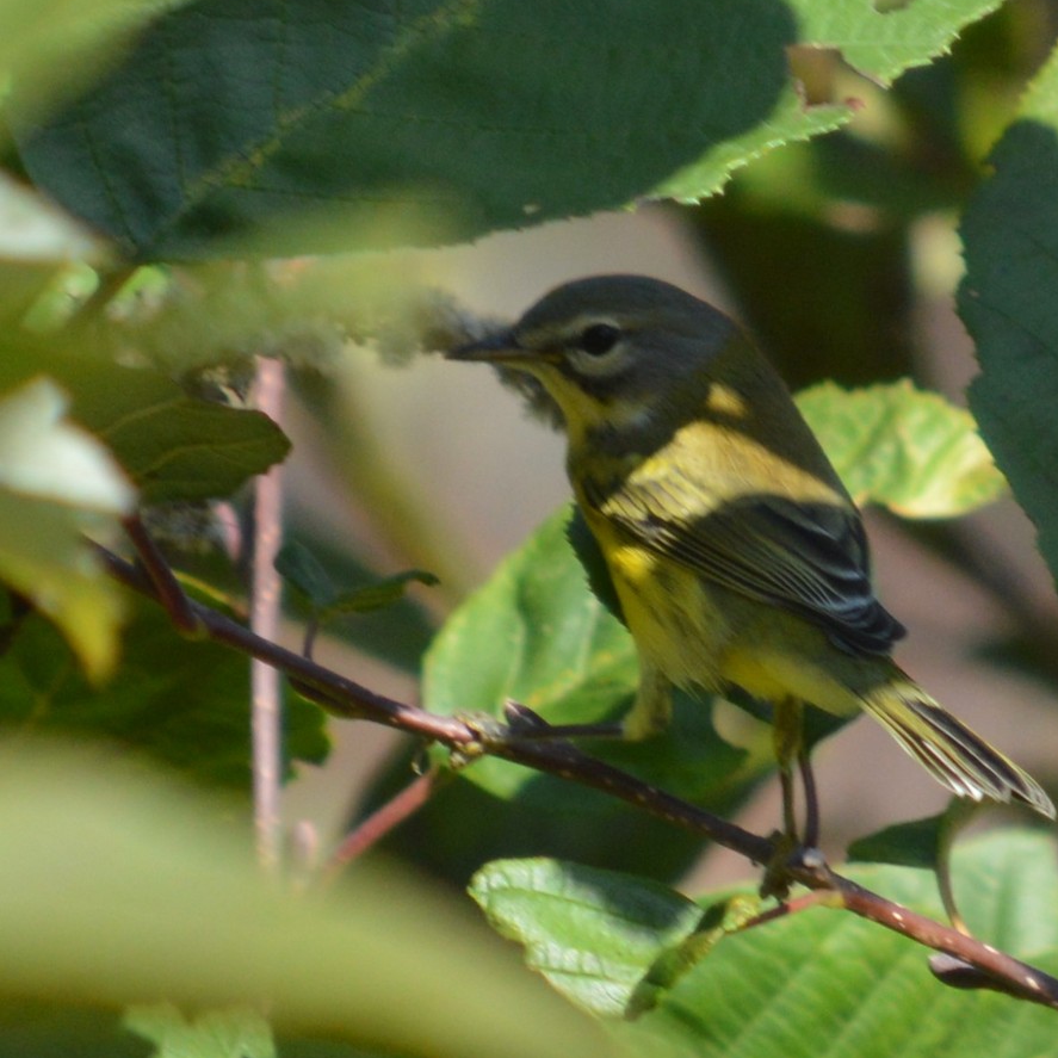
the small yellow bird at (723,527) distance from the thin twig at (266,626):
10.5 centimetres.
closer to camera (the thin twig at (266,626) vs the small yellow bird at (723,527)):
The thin twig.
